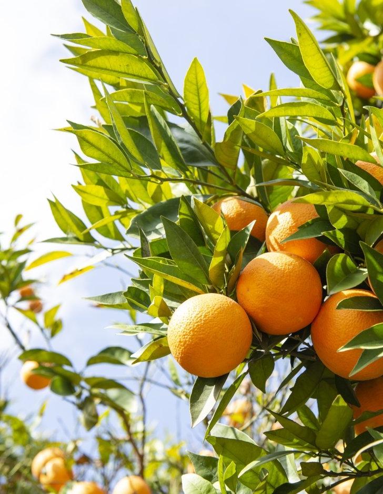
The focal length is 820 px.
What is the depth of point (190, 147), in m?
0.855
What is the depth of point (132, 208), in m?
0.935
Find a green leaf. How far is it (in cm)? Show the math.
Pixel: (114, 65)
Edge pixels: (62, 59), (158, 73)
Size in the image = √((158 - 62)² + (73 - 59)²) = 97 px
Physical size ≈ 9.3 cm
Depth = focal length · physical size / size in the image = 820 · 9.3 / 97 = 78.6 cm
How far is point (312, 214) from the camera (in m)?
0.720
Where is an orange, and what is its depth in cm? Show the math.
Pixel: (280, 292)
Edge pixels: (244, 270), (315, 315)
Size in the image = √((315 - 244)² + (315 - 270)²) = 84 px
Physical size ≈ 7.1 cm
Depth = focal length · physical size / size in the image = 820 · 7.1 / 84 = 69.3 cm
